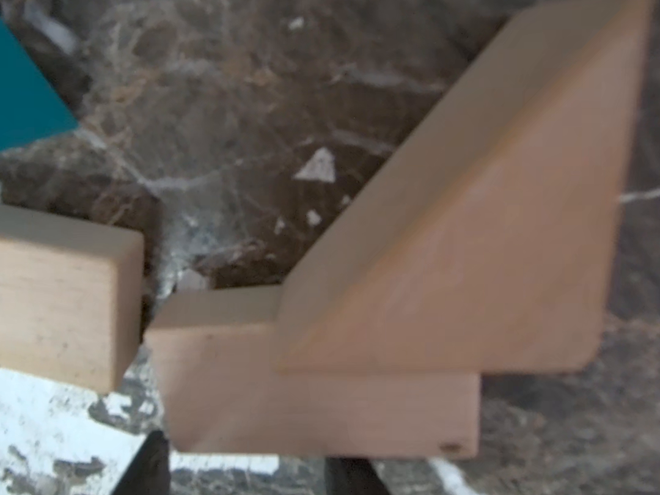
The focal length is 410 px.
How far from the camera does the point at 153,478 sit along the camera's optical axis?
77mm

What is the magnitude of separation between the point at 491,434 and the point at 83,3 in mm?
118

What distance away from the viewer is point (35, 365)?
76 mm

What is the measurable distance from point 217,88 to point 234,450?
65mm

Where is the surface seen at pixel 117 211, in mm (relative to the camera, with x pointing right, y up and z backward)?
(-45, 7, -80)

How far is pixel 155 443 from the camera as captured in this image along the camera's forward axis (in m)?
0.084

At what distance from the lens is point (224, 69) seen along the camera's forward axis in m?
0.071

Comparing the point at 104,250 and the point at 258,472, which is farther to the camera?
the point at 258,472

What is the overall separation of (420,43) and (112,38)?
5.4 centimetres

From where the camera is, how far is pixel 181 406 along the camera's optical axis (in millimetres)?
78

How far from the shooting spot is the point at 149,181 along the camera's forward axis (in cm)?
7.8

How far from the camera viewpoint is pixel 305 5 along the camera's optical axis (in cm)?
6.8

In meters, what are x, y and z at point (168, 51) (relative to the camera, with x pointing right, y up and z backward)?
(-0.029, 0.033, -0.069)

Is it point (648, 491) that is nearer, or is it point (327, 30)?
point (327, 30)

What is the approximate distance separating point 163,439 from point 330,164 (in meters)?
0.065

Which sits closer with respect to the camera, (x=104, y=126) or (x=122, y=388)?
(x=104, y=126)

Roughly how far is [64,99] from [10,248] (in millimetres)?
29

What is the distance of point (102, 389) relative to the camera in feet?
0.259

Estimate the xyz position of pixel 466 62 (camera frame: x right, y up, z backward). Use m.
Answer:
(0.022, 0.029, -0.073)

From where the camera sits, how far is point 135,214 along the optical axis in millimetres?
81
